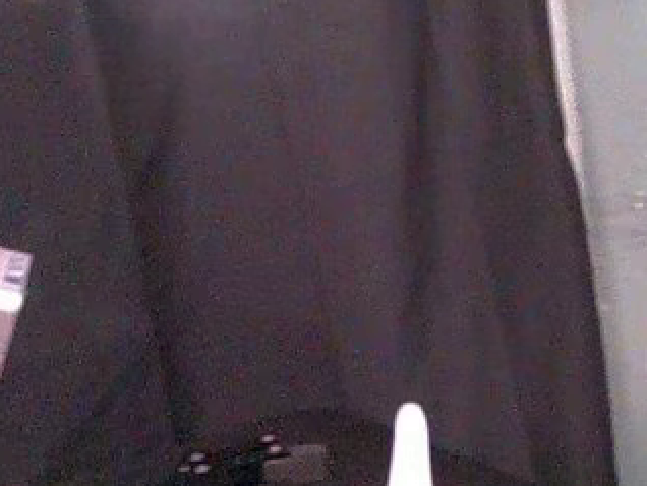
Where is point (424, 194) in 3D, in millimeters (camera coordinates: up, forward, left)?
(56, 914, -116)

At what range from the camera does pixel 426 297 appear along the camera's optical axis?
36.57 inches

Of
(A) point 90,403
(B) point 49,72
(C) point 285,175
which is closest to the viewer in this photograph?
(B) point 49,72

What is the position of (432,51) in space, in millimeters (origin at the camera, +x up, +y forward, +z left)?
(217, 898, -124)

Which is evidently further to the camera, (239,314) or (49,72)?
(239,314)

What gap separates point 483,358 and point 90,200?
1.564 feet

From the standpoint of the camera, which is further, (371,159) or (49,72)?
(371,159)

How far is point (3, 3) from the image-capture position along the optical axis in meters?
0.742

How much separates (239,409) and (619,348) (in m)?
0.441

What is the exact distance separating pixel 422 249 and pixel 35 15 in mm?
473

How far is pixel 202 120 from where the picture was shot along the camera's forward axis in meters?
0.839

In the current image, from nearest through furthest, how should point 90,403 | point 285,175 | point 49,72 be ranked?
point 49,72
point 90,403
point 285,175

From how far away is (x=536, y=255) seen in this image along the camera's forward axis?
90.5cm

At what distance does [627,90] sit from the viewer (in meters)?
0.846

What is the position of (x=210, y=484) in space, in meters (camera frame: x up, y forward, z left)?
(-0.121, 0.407, 0.056)

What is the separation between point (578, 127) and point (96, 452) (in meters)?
0.632

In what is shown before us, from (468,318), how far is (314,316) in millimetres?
181

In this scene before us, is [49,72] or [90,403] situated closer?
[49,72]

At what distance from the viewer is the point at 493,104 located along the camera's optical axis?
35.38 inches

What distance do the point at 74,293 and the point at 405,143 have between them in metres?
0.390

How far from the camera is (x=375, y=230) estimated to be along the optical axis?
911mm

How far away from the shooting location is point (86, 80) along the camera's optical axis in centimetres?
78.2

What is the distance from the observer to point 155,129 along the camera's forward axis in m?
0.820
